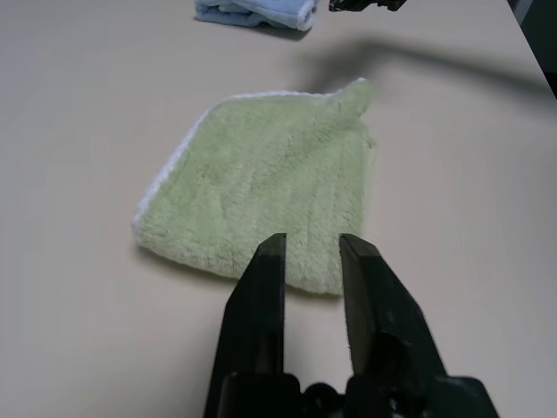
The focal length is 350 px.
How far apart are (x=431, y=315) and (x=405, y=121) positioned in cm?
21.0

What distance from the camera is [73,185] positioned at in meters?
0.272

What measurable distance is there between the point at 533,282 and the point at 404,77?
28.0 centimetres

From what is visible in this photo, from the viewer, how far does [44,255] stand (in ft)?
0.740

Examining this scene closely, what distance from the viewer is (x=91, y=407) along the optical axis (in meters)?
0.166

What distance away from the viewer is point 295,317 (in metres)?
0.201

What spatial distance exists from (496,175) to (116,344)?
0.312 meters

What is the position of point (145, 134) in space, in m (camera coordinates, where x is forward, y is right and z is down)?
(0.320, -0.122, -0.068)

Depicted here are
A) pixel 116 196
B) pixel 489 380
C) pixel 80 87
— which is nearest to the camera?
pixel 489 380

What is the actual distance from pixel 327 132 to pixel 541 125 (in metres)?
0.253

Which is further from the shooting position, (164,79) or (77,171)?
(164,79)

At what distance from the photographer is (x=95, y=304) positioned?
203 millimetres

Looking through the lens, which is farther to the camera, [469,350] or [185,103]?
[185,103]

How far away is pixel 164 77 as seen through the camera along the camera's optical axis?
39.6cm

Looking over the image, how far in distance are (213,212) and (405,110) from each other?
0.822 feet

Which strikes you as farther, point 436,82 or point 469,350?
point 436,82

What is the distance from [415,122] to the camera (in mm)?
347

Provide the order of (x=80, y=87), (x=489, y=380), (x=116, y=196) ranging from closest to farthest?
(x=489, y=380)
(x=116, y=196)
(x=80, y=87)

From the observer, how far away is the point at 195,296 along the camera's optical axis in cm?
20.7

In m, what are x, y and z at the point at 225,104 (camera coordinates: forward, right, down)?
(0.273, -0.041, -0.082)

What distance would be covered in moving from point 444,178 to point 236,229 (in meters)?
0.187

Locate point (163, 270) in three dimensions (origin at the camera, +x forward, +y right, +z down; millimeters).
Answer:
(219, -72, 38)

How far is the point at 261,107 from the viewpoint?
0.276 metres
